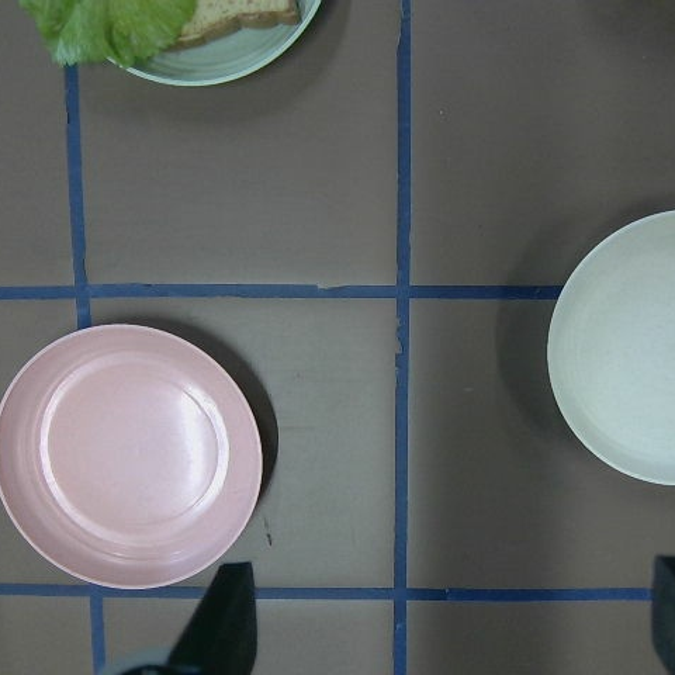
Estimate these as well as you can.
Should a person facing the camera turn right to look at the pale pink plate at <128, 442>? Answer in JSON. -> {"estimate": "yes"}
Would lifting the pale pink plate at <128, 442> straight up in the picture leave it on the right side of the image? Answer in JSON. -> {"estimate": "no"}
